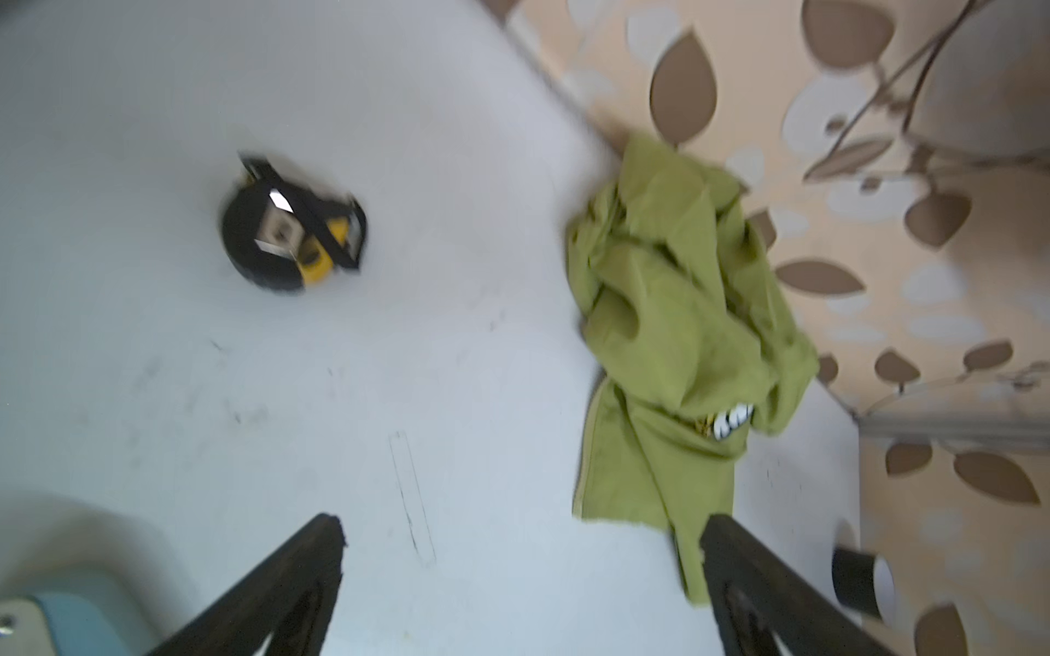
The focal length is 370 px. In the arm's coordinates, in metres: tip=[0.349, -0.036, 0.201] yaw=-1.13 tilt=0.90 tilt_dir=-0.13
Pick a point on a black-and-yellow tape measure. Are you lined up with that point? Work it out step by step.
Black-and-yellow tape measure: at (290, 238)
Going straight down, the gripper lands at: (360, 474)
Gap right in the image ≈ -0.059 m
Gap up in the image ≈ 0.130 m
Image right, in the arm's axes = (cos(yaw), sin(yaw)) = (cos(-1.13), sin(-1.13)) = (0.427, -0.904)
Image up, in the arm's axes = (-sin(yaw), cos(yaw)) = (0.904, 0.427)
Move = gap right * image right + gap up * image up = -0.059 * (0.427, -0.904) + 0.130 * (0.904, 0.427) = (0.092, 0.109) m
Target = tip + move = (0.349, -0.036) + (0.092, 0.109) = (0.441, 0.073) m
Length of the move = sqrt(0.092^2 + 0.109^2) = 0.143 m
Lined up (within 0.02 m)? 0.143 >= 0.02, so no
